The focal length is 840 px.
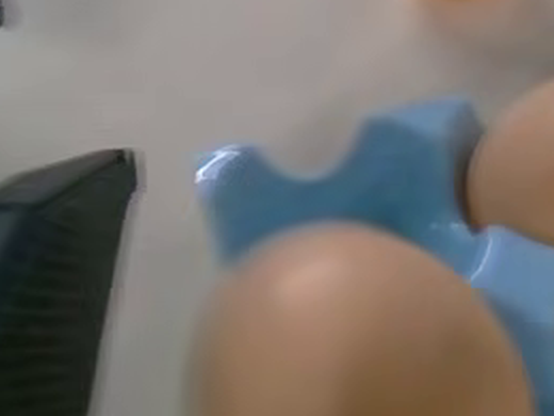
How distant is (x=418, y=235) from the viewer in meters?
0.166

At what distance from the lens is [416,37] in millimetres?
252

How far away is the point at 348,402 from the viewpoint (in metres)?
0.110

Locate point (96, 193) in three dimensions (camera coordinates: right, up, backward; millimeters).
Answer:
(-19, 2, -91)

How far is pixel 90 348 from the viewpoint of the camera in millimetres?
88

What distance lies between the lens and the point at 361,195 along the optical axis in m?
0.169

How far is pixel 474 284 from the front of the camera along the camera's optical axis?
0.147 m

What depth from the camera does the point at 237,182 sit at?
0.538 ft

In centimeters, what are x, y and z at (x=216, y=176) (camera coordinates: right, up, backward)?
(-1.1, 0.6, -16.4)

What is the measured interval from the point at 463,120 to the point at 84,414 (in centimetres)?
11.6

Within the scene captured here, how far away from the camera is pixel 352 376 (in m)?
0.111

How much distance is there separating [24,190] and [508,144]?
10.4cm
